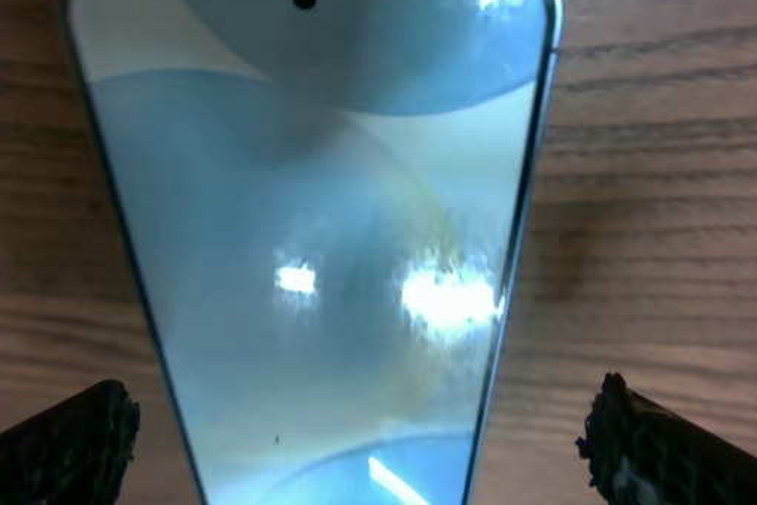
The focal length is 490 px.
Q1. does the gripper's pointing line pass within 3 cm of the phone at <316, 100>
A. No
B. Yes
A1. A

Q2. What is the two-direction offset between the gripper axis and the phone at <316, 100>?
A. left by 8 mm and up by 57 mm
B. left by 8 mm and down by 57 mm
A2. A

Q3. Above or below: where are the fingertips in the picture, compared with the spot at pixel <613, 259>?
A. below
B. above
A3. A

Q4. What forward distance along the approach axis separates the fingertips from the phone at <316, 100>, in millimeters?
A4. 11 mm

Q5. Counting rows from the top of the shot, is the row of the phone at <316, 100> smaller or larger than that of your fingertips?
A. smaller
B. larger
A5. A

